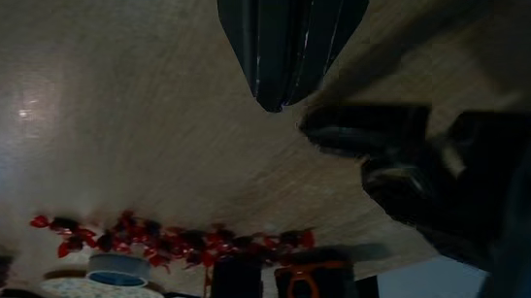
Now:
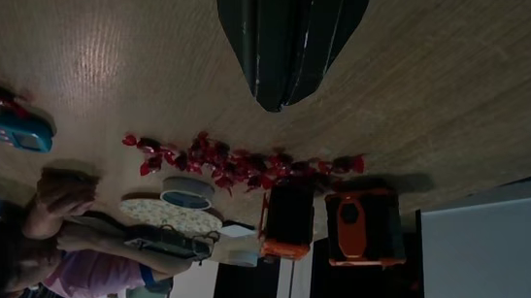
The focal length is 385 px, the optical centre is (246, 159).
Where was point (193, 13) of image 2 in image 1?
[93, 86]
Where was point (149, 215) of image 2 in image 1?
[78, 291]
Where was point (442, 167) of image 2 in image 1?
[397, 237]
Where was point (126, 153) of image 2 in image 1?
[39, 234]
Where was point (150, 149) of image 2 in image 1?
[67, 231]
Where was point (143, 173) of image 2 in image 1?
[61, 254]
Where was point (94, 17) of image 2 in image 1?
out of view
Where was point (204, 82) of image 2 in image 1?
[120, 160]
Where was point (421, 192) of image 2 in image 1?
[377, 260]
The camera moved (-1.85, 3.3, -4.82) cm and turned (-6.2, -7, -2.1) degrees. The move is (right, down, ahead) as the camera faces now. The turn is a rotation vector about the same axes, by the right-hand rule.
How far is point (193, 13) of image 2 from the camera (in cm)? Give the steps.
Match in image 1: (93, 86)
Lens distortion: small
Corrected for the turn = (93, 86) rotated by (6.2, 7, 2.1) degrees = (145, 41)
Shift in x = 145 − 193 = -48 px
Pixels from centre = 145 − 246 = -101 px
Depth = (focal length × move right − pixels from centre × move ahead) ÷ shift = (385 × (-1.85) − (-101) × (-4.82)) ÷ (-48) = (-712.25 − 486.82) ÷ (-48) = -1199.07 ÷ (-48) = 25.0 cm
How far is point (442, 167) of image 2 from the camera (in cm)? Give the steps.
Match in image 1: (397, 237)
Lens distortion: small
Corrected for the turn = (397, 237) rotated by (6.2, 7, 2.1) degrees = (449, 204)
Shift in y = 204 − 167 = 37 px
Pixels from centre = 204 − 159 = 45 px
Depth = (focal length × move down − pixels from centre × move ahead) ÷ shift = (385 × 3.3 − 45 × (-4.82)) ÷ 37 = (1270.5 − (-216.9)) ÷ 37 = 1487.4 ÷ 37 = 40.2 cm
